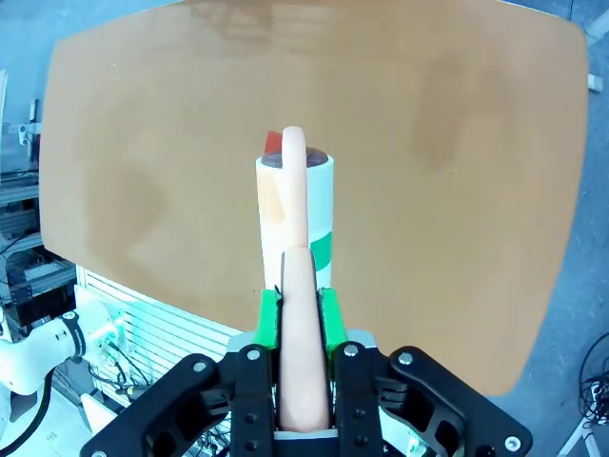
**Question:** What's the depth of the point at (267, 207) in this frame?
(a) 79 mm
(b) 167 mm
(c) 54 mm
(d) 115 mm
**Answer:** b

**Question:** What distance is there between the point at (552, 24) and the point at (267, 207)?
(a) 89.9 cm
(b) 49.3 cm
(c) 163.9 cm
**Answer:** b

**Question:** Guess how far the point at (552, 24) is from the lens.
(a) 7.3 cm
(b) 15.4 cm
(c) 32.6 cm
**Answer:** c

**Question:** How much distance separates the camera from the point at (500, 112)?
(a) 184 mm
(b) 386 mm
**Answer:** b

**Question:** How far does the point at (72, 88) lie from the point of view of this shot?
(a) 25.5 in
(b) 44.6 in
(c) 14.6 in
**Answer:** a

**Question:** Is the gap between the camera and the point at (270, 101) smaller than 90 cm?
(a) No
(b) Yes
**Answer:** b

